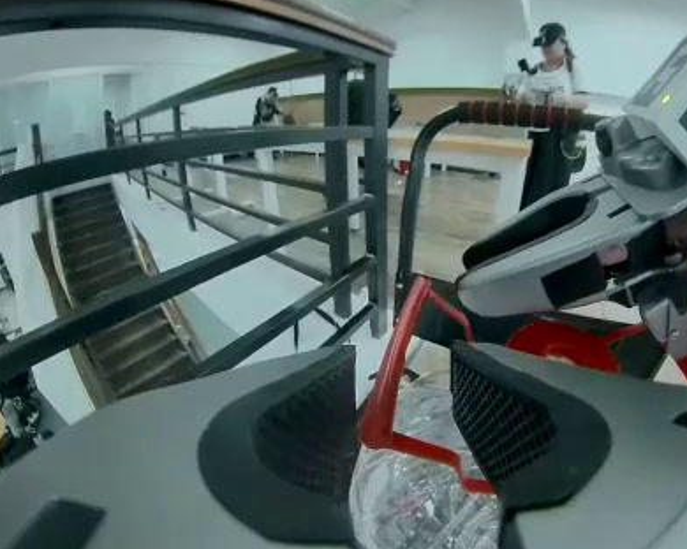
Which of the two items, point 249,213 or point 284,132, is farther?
point 249,213

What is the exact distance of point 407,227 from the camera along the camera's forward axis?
465mm

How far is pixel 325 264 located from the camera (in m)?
1.67

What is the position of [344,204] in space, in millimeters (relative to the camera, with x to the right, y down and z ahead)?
(-1, -163, 624)

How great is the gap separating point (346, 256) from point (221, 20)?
725 mm

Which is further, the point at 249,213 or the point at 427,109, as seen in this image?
the point at 427,109

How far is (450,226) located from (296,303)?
1790 millimetres

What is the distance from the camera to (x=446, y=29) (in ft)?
9.39

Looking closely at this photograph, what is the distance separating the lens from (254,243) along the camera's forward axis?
468mm

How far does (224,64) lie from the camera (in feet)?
15.96

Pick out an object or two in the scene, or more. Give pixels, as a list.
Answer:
- thin red handle [388, 370]

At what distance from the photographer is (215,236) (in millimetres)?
1866

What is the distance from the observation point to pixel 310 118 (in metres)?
5.49

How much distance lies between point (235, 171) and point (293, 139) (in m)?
0.85

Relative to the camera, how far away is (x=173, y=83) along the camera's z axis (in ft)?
14.76

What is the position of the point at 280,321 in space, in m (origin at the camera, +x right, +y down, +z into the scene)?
(-0.131, 0.099, 0.582)

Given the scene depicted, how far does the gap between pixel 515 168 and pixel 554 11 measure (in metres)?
4.07

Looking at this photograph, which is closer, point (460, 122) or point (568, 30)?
point (460, 122)
